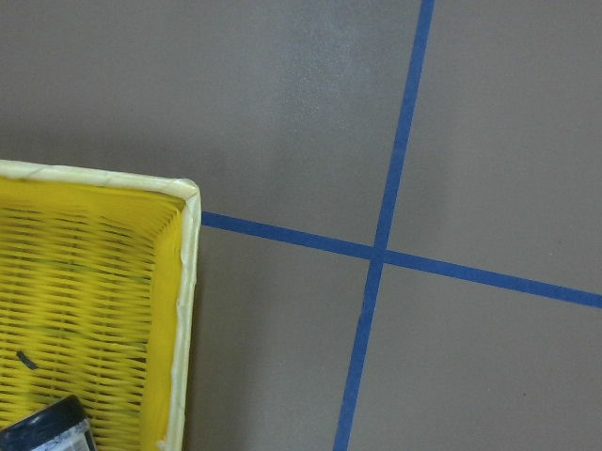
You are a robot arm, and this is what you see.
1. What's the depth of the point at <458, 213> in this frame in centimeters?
32.8
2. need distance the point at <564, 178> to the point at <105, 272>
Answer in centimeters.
34.6
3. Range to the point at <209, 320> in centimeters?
31.1
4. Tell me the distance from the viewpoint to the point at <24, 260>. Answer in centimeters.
29.5
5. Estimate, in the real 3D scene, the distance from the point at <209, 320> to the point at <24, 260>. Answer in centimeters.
13.1
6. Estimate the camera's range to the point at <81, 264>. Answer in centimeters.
29.9
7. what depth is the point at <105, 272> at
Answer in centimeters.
29.8
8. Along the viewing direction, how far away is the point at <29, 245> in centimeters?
29.6
